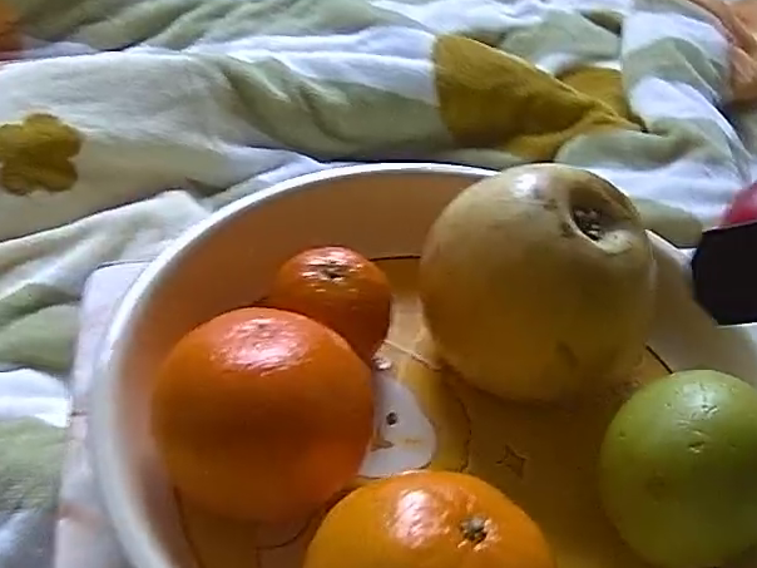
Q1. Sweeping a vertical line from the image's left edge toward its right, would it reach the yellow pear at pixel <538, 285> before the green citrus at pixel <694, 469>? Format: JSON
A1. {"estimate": "yes"}

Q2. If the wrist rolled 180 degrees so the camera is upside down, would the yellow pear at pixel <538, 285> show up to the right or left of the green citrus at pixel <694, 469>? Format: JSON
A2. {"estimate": "right"}

